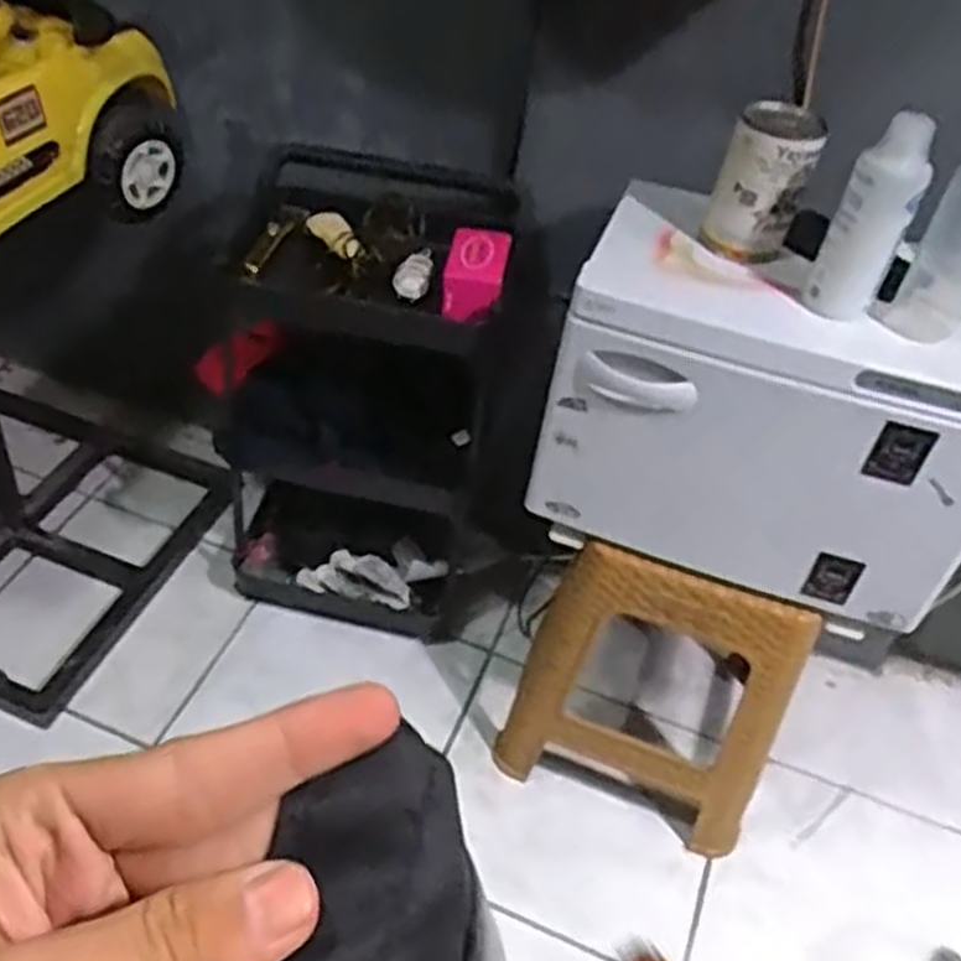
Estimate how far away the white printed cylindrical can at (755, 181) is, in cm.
102.6
